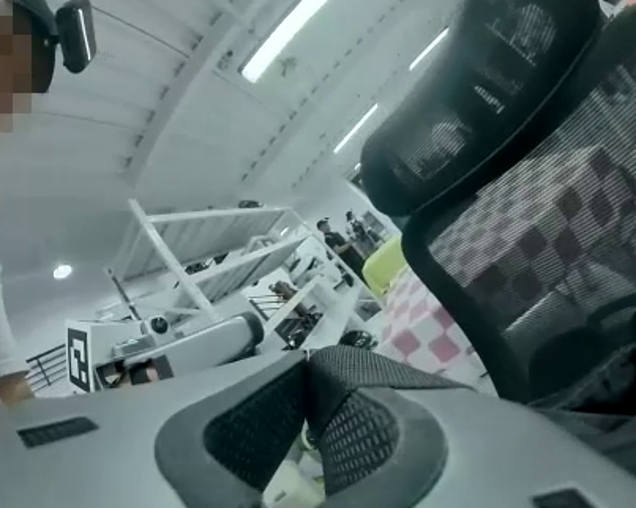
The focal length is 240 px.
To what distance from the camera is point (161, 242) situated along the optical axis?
1.089m

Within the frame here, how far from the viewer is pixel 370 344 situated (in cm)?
209.3

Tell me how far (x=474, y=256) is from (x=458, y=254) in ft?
0.092

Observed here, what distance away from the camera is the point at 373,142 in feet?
1.124

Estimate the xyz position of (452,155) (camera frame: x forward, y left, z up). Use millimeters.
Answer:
(262, -168, 120)

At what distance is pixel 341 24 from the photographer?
2.148 meters

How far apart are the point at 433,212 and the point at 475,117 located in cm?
18.0

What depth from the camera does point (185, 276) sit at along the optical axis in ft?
3.450

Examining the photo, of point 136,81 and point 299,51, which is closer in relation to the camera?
point 136,81

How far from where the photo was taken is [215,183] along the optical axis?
10.233ft

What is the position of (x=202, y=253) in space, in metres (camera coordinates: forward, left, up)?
(2.014, 1.031, -0.003)

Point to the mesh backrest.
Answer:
(591, 226)

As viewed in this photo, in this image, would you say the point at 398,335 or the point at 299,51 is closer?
the point at 398,335

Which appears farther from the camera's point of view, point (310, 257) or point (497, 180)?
point (310, 257)

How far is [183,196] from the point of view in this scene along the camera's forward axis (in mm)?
2790

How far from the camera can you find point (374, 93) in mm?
4392

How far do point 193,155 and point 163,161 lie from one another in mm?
371

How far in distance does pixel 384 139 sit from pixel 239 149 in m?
3.059
